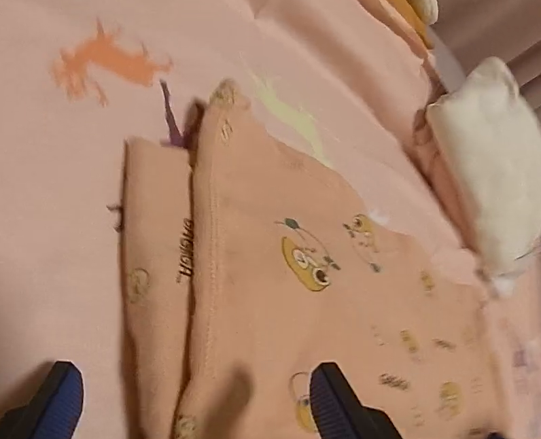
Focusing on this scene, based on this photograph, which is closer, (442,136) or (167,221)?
(167,221)

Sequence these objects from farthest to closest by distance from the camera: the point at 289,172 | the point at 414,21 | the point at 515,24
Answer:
1. the point at 515,24
2. the point at 414,21
3. the point at 289,172

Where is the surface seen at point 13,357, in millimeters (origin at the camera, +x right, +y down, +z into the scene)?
(-73, 39, 98)

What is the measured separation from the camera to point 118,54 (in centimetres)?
20.3

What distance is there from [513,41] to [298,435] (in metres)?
1.581

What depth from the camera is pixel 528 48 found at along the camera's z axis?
1.252 meters

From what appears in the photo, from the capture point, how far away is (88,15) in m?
0.203

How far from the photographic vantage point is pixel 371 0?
1.479 ft

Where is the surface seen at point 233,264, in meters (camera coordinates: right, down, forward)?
(-0.015, 0.018, 0.173)

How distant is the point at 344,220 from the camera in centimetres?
27.8

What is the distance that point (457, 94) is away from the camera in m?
0.479

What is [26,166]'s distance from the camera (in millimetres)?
133

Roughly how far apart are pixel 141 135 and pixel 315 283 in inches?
4.38

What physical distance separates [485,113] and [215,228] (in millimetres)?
462

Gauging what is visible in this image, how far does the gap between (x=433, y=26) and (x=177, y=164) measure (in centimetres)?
133.2

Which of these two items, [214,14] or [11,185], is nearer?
[11,185]

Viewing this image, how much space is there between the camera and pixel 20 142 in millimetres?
135

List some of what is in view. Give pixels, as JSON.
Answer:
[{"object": "peach garment", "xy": [308, 362]}]
